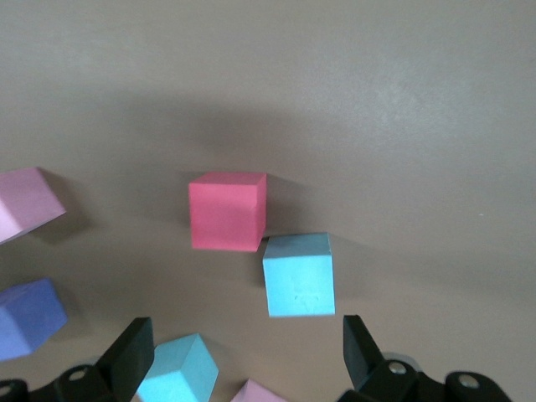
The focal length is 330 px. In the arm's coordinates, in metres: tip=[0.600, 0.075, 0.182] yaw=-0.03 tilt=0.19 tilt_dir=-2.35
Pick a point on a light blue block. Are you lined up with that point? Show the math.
Light blue block: at (296, 260)
Spot straight below the gripper: (280, 215)
Error right in the picture ~ 0.019 m
Error up in the picture ~ -0.023 m
Picture right, in the arm's axes = (cos(yaw), sin(yaw)) = (cos(-0.03), sin(-0.03)) = (1.000, -0.030)
Picture up, in the arm's axes = (-sin(yaw), cos(yaw)) = (0.030, 1.000)
Move = error right * picture right + error up * picture up = 0.019 * (1.000, -0.030) + (-0.023) * (0.030, 1.000) = (0.018, -0.024) m
Target = tip + move = (0.600, 0.075) + (0.018, -0.024) = (0.618, 0.051) m
Distance to move = sqrt(0.018**2 + (-0.024)**2) = 0.030 m
Lined up (within 0.02 m)? 0.030 >= 0.02, so no
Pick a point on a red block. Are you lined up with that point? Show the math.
Red block: at (228, 201)
Spot straight below the gripper: (280, 215)
Error right in the picture ~ -0.041 m
Error up in the picture ~ 0.029 m
Picture right, in the arm's axes = (cos(yaw), sin(yaw)) = (cos(-0.03), sin(-0.03)) = (1.000, -0.030)
Picture up, in the arm's axes = (-sin(yaw), cos(yaw)) = (0.030, 1.000)
Move = error right * picture right + error up * picture up = -0.041 * (1.000, -0.030) + 0.029 * (0.030, 1.000) = (-0.040, 0.030) m
Target = tip + move = (0.600, 0.075) + (-0.040, 0.030) = (0.560, 0.105) m
Distance to move = sqrt((-0.040)**2 + 0.030**2) = 0.050 m
Lined up (within 0.02 m)? 0.050 >= 0.02, so no
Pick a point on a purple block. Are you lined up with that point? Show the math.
Purple block: at (32, 314)
Spot straight below the gripper: (280, 215)
Error right in the picture ~ -0.279 m
Error up in the picture ~ -0.113 m
Picture right, in the arm's axes = (cos(yaw), sin(yaw)) = (cos(-0.03), sin(-0.03)) = (1.000, -0.030)
Picture up, in the arm's axes = (-sin(yaw), cos(yaw)) = (0.030, 1.000)
Move = error right * picture right + error up * picture up = -0.279 * (1.000, -0.030) + (-0.113) * (0.030, 1.000) = (-0.282, -0.105) m
Target = tip + move = (0.600, 0.075) + (-0.282, -0.105) = (0.318, -0.030) m
Distance to move = sqrt((-0.282)**2 + (-0.105)**2) = 0.301 m
Lined up (within 0.02 m)? 0.301 >= 0.02, so no
